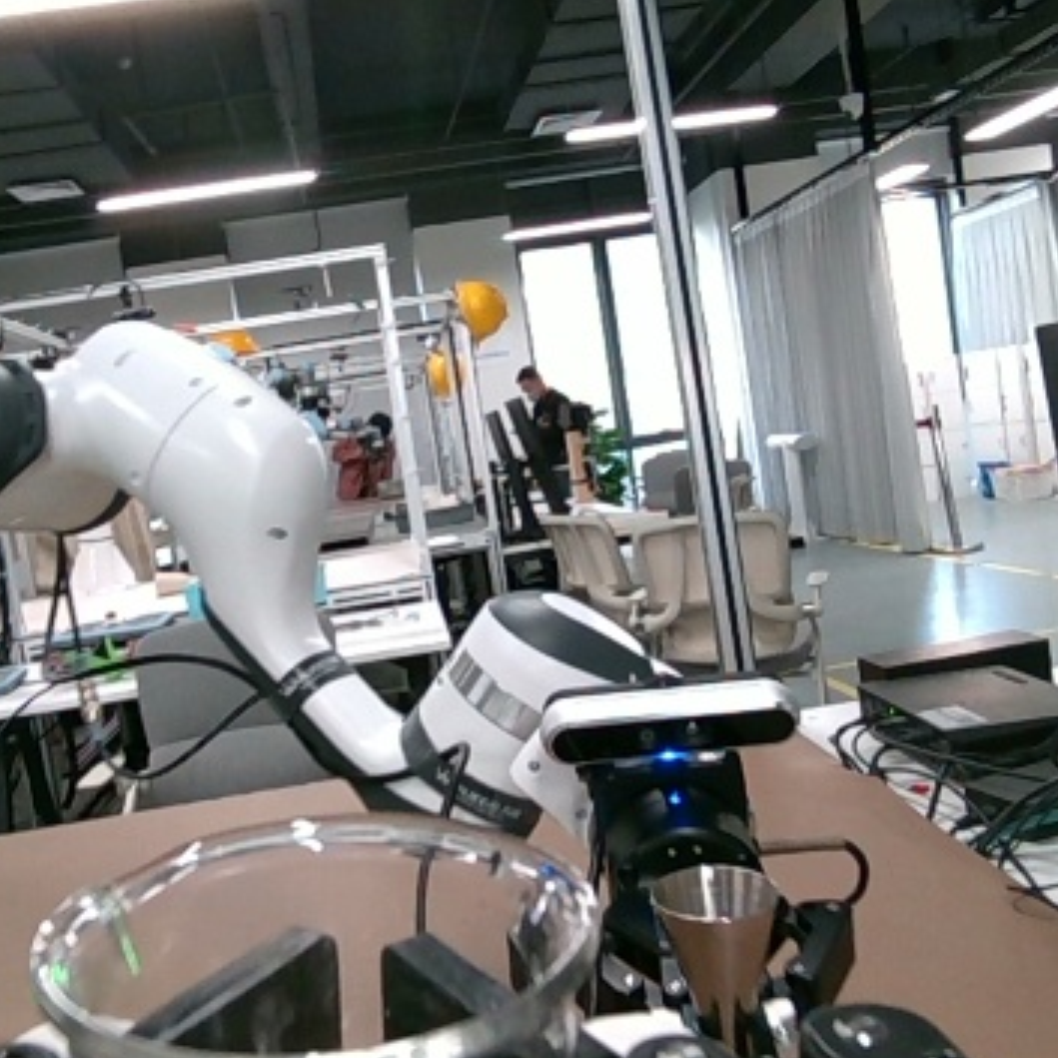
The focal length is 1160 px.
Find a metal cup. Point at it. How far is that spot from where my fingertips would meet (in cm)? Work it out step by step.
Where the fingertips would meet: pixel (368, 951), depth ≈ 16.4 cm
Metal cup: pixel (717, 921), depth ≈ 46.0 cm
Forward = object depth - fingertip depth = 46.0 - 16.4 = 29.6 cm
Right of the fingertips ≈ 11.9 cm
Down from the fingertips ≈ 9.6 cm
Distance = √(forward² + right² + down²) = √(29.6² + 11.9² + 9.6²) = 33.3 cm
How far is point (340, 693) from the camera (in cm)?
69.0
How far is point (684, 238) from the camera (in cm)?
150.9
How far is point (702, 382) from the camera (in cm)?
152.9
